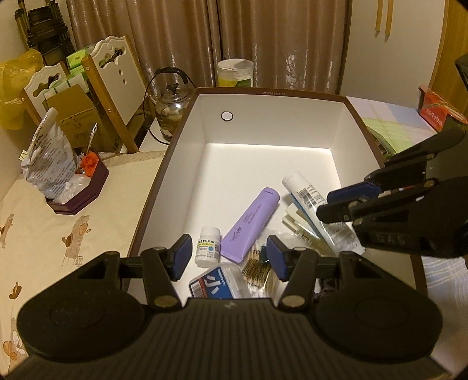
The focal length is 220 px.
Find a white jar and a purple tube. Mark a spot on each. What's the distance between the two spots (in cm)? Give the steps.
White jar: pixel (207, 255), depth ≈ 24.4 cm
Purple tube: pixel (239, 239), depth ≈ 26.4 cm
Difference in the image plane ≈ 4.1 cm
Depth difference = 26.4 - 24.4 = 2.0 cm
Distance = √(difference in the image plane² + depth difference²) = √(4.1² + 2.0²) = 4.6 cm
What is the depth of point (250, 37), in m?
1.144
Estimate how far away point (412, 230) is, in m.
0.076
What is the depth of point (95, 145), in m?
0.856
